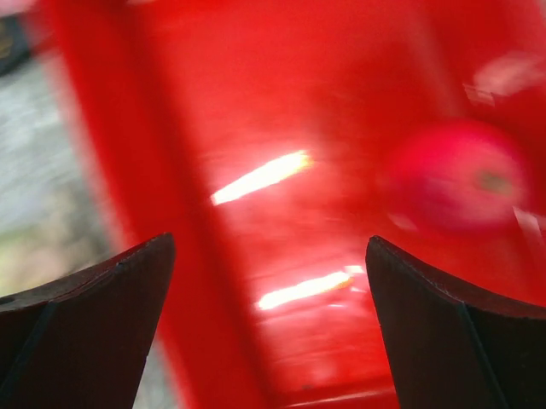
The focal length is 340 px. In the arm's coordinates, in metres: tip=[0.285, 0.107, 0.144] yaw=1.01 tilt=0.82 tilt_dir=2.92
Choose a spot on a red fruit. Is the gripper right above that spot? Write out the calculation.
Red fruit: at (459, 178)
Going straight down, the gripper lands at: (329, 208)
Offset right in the picture ≈ 0.093 m
Offset up in the picture ≈ 0.025 m
Picture right, in the arm's axes = (cos(yaw), sin(yaw)) = (cos(1.01), sin(1.01)) = (0.532, 0.847)
Picture up, in the arm's axes = (-sin(yaw), cos(yaw)) = (-0.847, 0.532)
Move = offset right · picture right + offset up · picture up = 0.093 · (0.532, 0.847) + 0.025 · (-0.847, 0.532) = (0.028, 0.092) m
Target = tip + move = (0.285, 0.107) + (0.028, 0.092) = (0.313, 0.199) m
Length of the move = √(0.028² + 0.092²) = 0.096 m
Lined up (within 0.02 m)? 0.096 ≥ 0.02, so no
